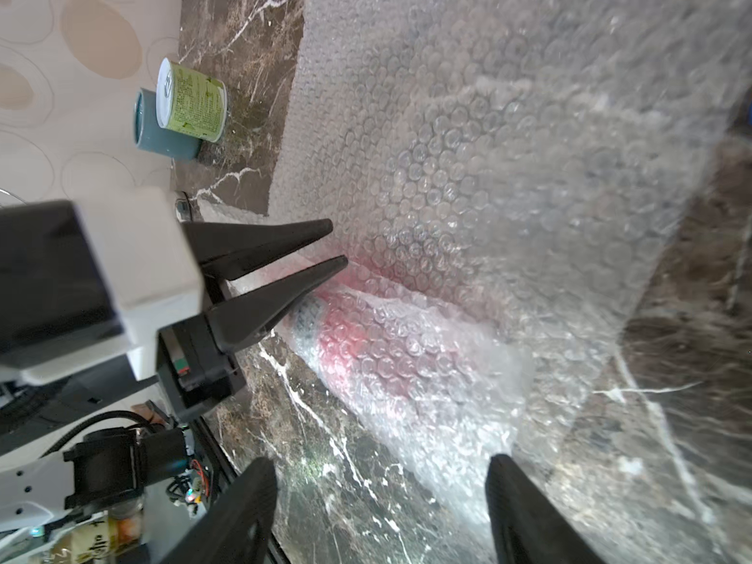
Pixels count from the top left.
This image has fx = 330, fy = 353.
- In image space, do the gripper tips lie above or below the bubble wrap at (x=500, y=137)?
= below
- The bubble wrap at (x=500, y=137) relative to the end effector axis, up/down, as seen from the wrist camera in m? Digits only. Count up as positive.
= +0.077
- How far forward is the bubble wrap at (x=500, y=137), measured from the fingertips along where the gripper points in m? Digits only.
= 0.123
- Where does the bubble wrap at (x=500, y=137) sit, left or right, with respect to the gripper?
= right
